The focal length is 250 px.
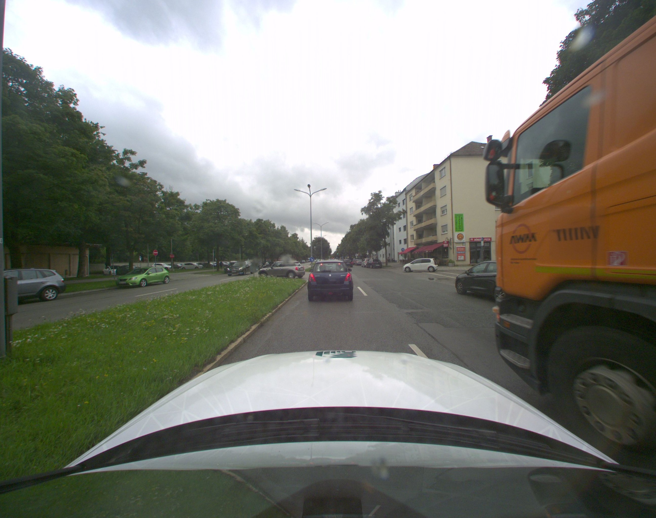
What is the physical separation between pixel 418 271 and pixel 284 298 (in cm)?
2198

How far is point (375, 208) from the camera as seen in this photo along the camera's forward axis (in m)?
37.8

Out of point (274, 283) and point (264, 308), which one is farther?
point (274, 283)

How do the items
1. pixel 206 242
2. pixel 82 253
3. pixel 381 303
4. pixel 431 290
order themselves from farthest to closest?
pixel 206 242 → pixel 82 253 → pixel 431 290 → pixel 381 303

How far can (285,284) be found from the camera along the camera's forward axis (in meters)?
12.2

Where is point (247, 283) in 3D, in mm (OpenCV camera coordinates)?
(-4567, 1380, 13113)

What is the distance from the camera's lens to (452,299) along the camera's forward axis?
9.03 m

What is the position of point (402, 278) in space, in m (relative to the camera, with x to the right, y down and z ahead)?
(5.56, 1.62, 19.55)

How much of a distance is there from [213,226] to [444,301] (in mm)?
33951

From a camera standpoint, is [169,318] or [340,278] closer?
[169,318]

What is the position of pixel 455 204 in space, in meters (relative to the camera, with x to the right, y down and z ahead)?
(16.47, -6.95, 32.89)

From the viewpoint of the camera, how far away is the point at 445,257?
3602 centimetres

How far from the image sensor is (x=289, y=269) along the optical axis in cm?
1895

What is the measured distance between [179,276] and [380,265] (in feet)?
89.6

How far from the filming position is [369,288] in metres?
12.7

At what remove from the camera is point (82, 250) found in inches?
970

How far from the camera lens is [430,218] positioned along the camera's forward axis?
4264cm

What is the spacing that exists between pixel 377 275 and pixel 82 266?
29.1m

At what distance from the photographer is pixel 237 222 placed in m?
36.5

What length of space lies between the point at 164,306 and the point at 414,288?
10.3m

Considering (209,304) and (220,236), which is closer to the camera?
(209,304)

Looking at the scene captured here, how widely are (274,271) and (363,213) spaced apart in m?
23.3

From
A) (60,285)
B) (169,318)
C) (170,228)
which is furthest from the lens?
(170,228)
